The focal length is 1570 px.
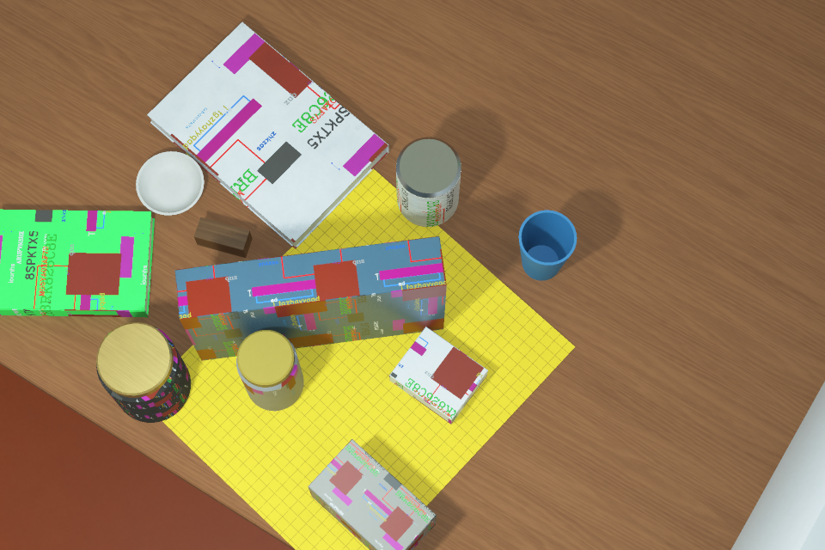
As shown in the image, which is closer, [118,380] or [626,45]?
[118,380]

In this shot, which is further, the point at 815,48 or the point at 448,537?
the point at 815,48

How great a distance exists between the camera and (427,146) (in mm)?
1782

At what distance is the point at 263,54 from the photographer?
190.9 cm

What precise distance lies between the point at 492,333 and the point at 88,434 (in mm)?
983

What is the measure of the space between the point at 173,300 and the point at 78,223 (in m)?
0.144

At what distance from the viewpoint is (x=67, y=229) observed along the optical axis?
6.050 feet

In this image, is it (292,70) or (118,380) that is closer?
(118,380)

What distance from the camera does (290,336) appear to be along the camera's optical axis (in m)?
1.771

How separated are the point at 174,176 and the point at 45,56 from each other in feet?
0.760

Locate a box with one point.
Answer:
(315, 296)

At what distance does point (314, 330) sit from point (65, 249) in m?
0.320

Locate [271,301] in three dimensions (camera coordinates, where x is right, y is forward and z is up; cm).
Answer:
(-14.8, 165.4, -2.8)

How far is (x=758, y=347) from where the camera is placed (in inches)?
71.99

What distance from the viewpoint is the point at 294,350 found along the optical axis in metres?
1.713

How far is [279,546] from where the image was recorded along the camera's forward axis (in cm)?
251.1

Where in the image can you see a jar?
(143,372)

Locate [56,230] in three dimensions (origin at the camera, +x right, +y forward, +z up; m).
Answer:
(-0.419, 1.844, 0.052)

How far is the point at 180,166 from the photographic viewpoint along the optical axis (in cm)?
188.8
